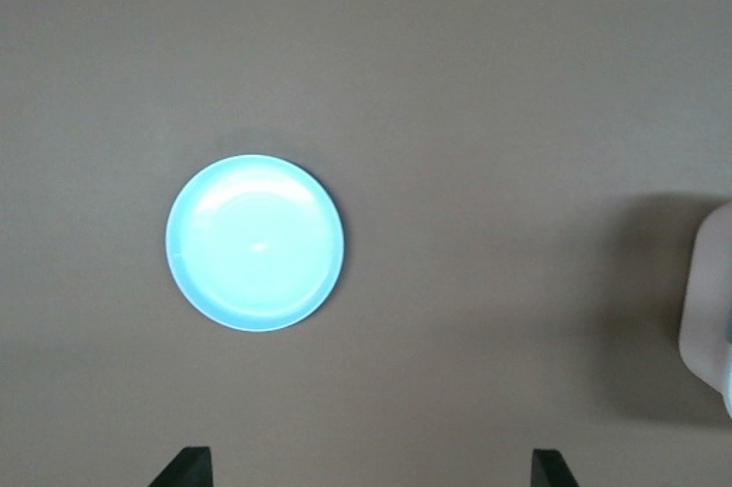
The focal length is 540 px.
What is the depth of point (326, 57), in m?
0.560
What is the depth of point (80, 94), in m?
0.565
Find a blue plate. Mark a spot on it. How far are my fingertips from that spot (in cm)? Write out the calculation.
Where the fingertips would meet: pixel (371, 479), depth ≈ 16.4 cm
Blue plate: pixel (253, 233), depth ≈ 57.9 cm
Forward = object depth − fingertip depth = 57.9 − 16.4 = 41.5 cm
Right of the fingertips ≈ -15.2 cm
Down from the fingertips ≈ -10.7 cm
Straight-line distance = √(forward² + right² + down²) = √(41.5² + (-15.2)² + (-10.7)²) = 45.5 cm
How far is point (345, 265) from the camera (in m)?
0.587
